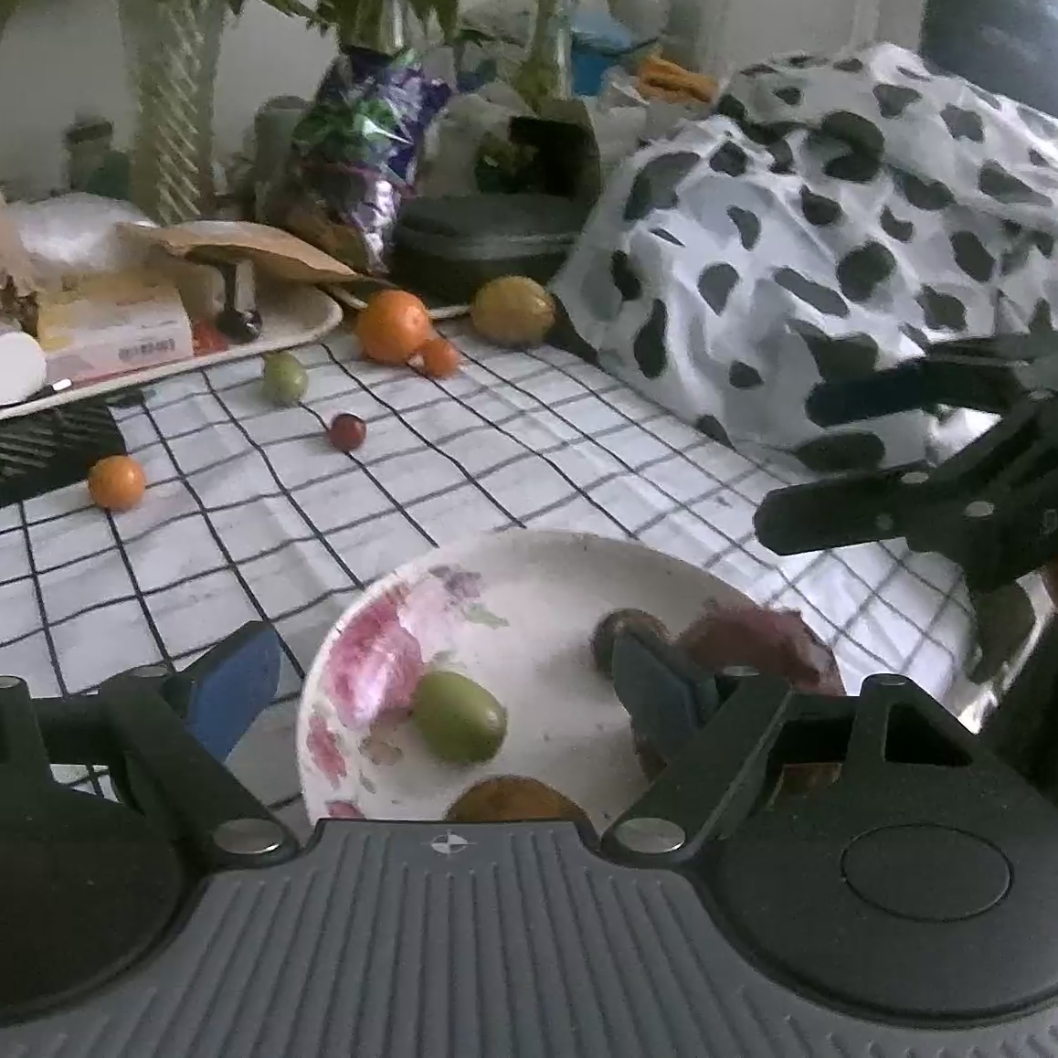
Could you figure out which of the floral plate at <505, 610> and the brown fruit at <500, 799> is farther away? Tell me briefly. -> My answer is the floral plate.
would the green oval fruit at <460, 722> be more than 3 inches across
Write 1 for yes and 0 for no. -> 0
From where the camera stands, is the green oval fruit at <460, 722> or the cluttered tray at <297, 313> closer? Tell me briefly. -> The green oval fruit is in front.
